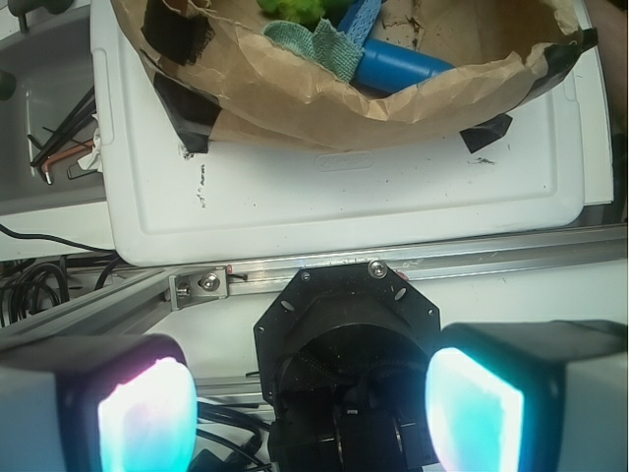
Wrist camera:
Query: Say which is nearer to the lens: the metal rail at pixel [263, 281] or the spot at [391, 62].
Result: spot at [391, 62]
Query: Estimate the camera's range to the spot at [152, 129]. Report lengths in m. Just the number.
Result: 0.296
Query: Is it the spot at [430, 51] or the spot at [72, 188] that's farther from the camera?
Result: spot at [72, 188]
Query: Tell me how far into the scene the spot at [249, 280] sits, measured from the camera. Report lengths in m. Just the number.
Result: 0.295
Query: Estimate the camera's range to the spot at [314, 168]. Report lengths in m. Just the number.
Result: 0.288
Query: Camera-to-spot at [295, 202] range in m? Just the number.
Result: 0.290
Query: how far is it the spot at [295, 202] to the metal rail at pixel [263, 281]
Report lengths in m. Just the number.
Result: 0.077
